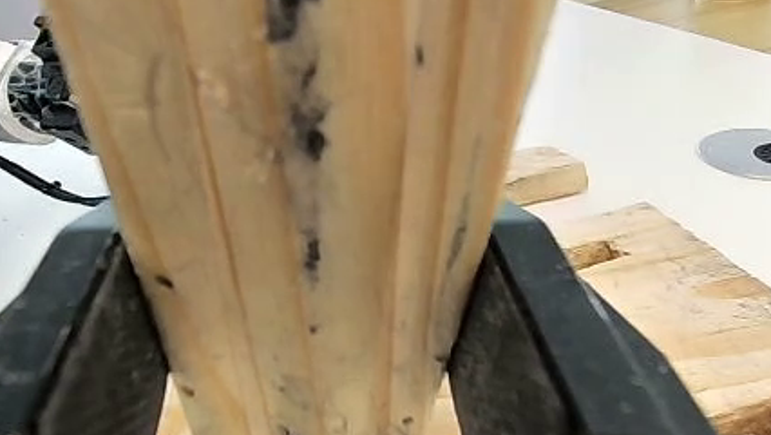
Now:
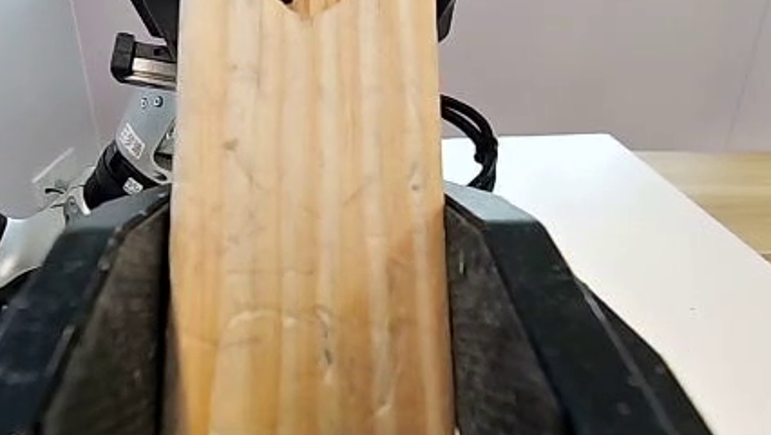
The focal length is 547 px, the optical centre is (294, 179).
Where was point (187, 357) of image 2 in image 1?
moved
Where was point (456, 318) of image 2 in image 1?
on the gripper
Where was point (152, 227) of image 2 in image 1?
on the gripper
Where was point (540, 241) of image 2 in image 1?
on the gripper
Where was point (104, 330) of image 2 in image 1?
on the gripper
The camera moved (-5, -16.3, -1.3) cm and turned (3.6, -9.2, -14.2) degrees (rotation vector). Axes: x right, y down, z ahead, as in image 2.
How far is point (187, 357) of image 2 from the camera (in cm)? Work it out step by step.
Same point in image 1: it moved, so can't triangulate
Estimated depth ≈ 7.6 cm
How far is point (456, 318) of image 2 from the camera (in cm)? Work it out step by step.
Same point in image 1: it moves with the camera, so can't triangulate
Estimated depth ≈ 7.7 cm
